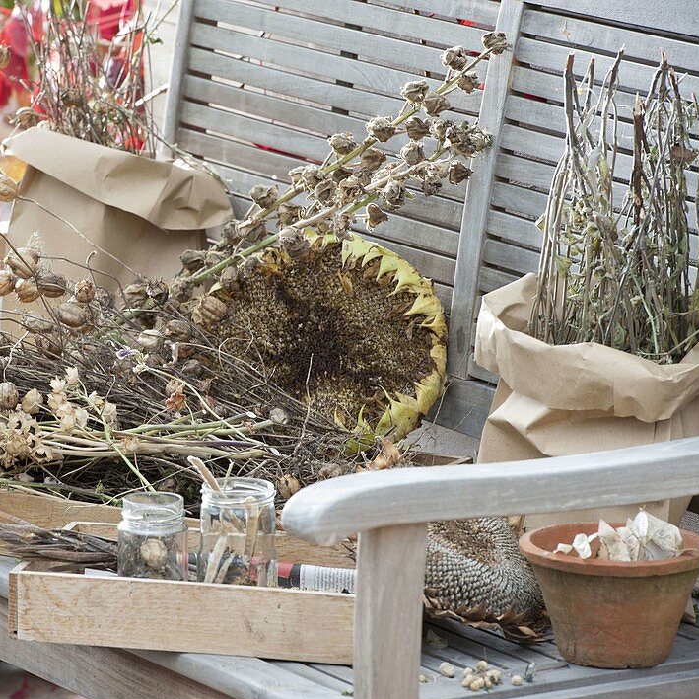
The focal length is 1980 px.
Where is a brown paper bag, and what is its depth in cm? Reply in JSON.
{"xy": [110, 206], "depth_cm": 227.4}
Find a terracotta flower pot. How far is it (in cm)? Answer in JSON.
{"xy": [613, 598], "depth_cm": 170.1}
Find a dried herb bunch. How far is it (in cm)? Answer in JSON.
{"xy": [39, 394], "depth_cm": 195.9}
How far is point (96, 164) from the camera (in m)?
2.250
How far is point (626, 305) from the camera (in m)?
1.861
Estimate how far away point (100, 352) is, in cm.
206.2
